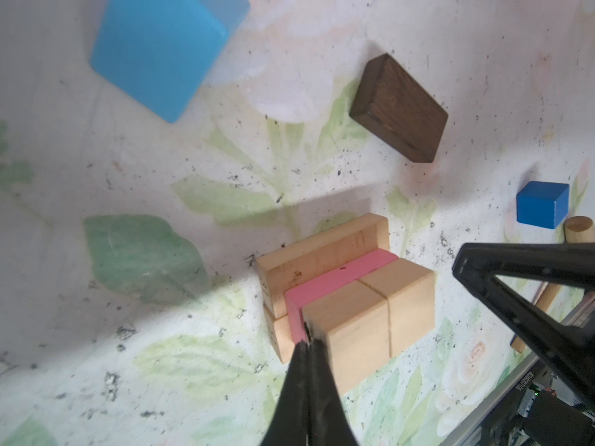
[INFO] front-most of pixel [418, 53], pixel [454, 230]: pixel [418, 53]
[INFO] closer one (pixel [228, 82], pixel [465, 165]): pixel [228, 82]
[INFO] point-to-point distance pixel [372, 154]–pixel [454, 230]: 4 inches
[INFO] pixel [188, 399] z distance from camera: 5 inches
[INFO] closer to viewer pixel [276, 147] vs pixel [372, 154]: pixel [276, 147]
